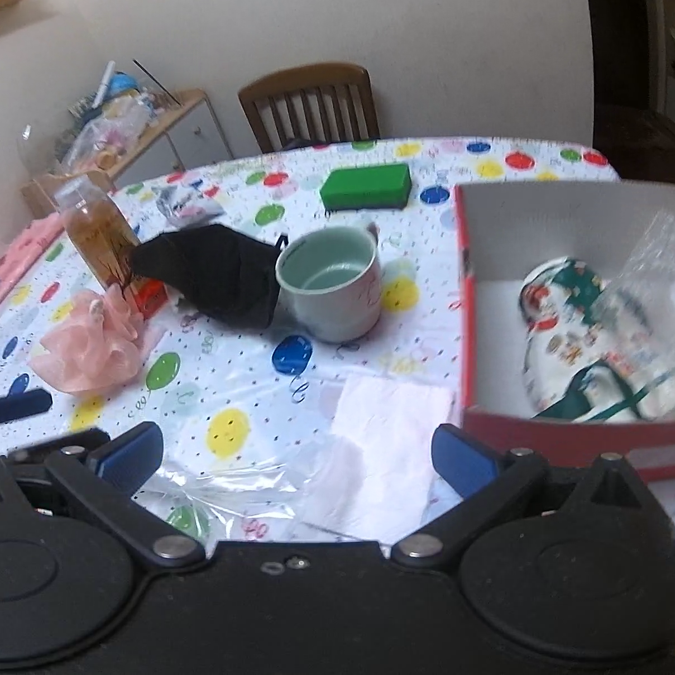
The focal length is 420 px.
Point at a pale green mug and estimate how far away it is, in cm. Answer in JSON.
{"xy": [334, 290], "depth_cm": 29.8}
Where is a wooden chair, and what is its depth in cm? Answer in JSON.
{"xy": [309, 106], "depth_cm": 115.9}
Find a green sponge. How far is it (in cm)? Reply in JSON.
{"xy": [365, 187], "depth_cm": 46.5}
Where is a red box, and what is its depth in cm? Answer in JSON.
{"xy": [593, 435], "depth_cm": 15.6}
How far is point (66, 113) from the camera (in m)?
0.989
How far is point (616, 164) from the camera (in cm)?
151.3
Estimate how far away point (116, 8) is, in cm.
96.3
